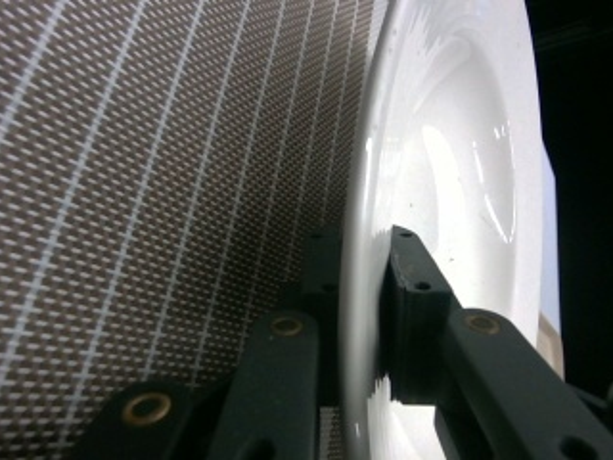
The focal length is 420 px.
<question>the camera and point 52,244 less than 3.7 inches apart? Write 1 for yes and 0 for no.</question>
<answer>1</answer>
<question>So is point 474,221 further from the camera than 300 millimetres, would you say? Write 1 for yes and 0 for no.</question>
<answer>0</answer>
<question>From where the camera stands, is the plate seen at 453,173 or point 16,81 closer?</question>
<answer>point 16,81</answer>
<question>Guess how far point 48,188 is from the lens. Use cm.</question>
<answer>7.5 centimetres</answer>
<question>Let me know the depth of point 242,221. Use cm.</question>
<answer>11.4 centimetres</answer>
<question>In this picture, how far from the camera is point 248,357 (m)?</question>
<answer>0.063 metres</answer>
